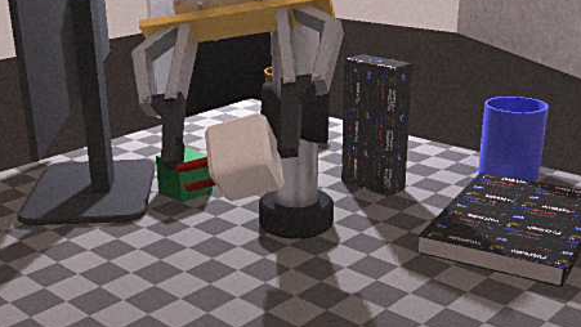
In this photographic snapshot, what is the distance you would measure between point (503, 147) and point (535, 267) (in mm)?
290

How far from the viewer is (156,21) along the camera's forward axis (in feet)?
1.441

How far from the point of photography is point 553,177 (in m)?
1.114

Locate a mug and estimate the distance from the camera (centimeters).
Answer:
(513, 137), 106.6 centimeters

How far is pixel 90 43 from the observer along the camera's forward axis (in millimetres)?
968

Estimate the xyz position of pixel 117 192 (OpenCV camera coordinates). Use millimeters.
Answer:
(-242, 40, 1040)

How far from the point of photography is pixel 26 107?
737 millimetres

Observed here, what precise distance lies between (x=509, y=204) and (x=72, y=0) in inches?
23.93

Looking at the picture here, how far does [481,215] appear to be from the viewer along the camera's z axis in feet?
3.057

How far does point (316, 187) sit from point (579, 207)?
0.326 m

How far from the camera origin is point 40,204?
1.002m

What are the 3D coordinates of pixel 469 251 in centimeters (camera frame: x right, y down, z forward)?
(20.0, 9.9, 85.4)

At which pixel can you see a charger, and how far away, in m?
(238, 158), 0.373 m

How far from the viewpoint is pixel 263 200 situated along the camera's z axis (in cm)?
94.7

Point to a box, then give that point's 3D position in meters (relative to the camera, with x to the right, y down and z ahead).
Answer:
[375, 122], at (0.114, -0.054, 1.029)

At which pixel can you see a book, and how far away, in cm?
[514,228], 89.7 cm

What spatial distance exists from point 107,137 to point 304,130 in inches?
12.34

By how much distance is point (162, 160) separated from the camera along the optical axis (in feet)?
1.303
